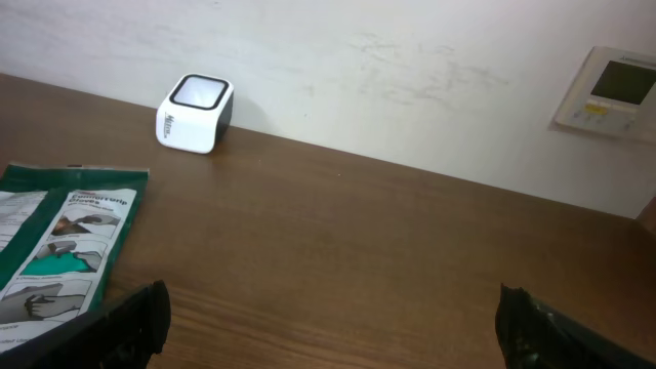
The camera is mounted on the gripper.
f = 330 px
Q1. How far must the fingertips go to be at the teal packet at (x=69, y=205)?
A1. Approx. 354 mm

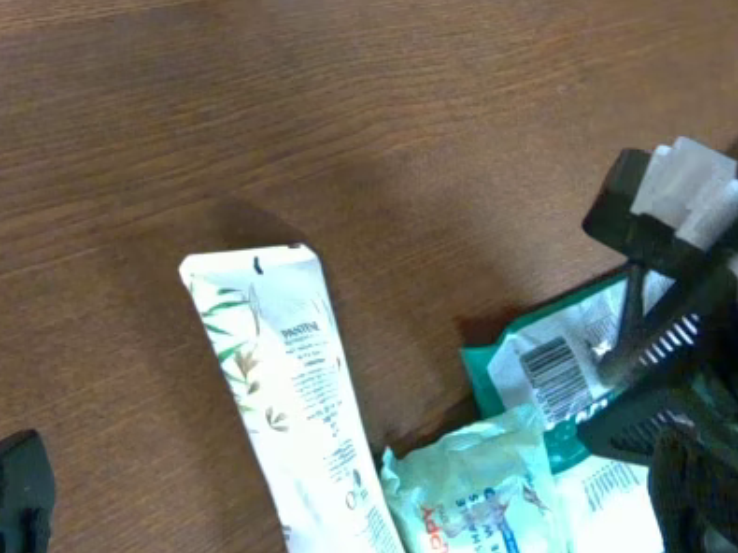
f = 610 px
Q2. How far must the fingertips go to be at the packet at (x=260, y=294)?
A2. Approx. 156 mm

